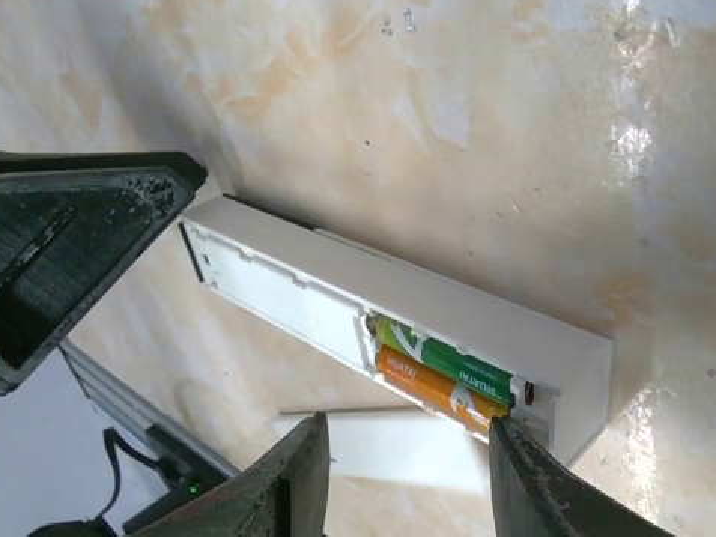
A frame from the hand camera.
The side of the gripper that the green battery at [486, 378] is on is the right.
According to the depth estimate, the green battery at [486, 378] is 150 millimetres from the camera.
